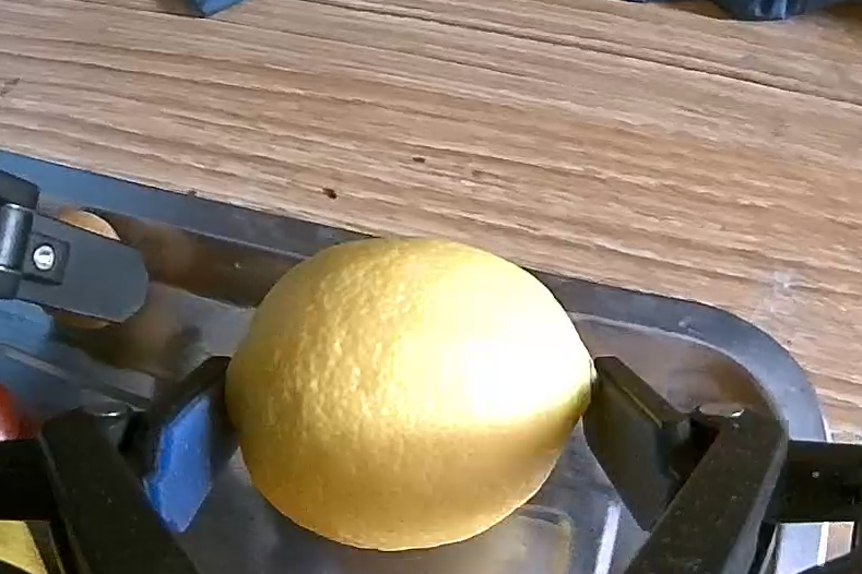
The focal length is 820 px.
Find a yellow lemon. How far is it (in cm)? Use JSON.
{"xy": [406, 382], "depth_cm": 11.4}
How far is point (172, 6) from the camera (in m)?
0.281
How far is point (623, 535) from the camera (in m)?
0.166
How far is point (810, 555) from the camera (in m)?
0.136
